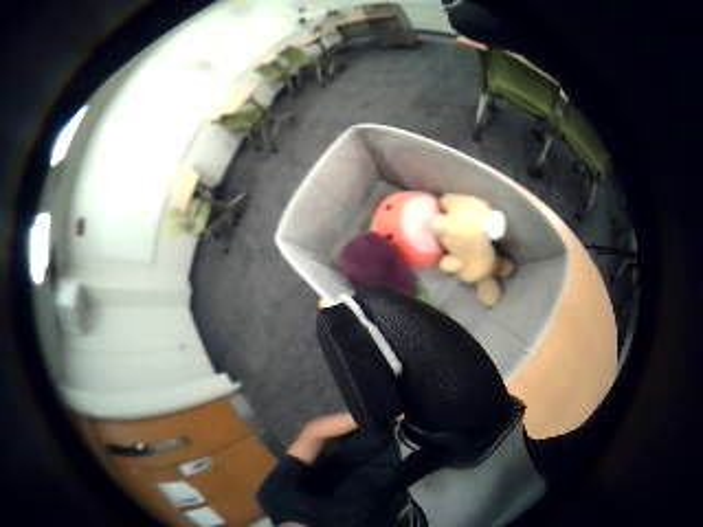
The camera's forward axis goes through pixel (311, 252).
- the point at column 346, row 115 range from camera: 123.8 centimeters
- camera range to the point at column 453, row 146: 81.1 centimeters
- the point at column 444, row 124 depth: 84.4 centimeters
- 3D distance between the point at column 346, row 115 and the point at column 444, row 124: 83.3 centimeters
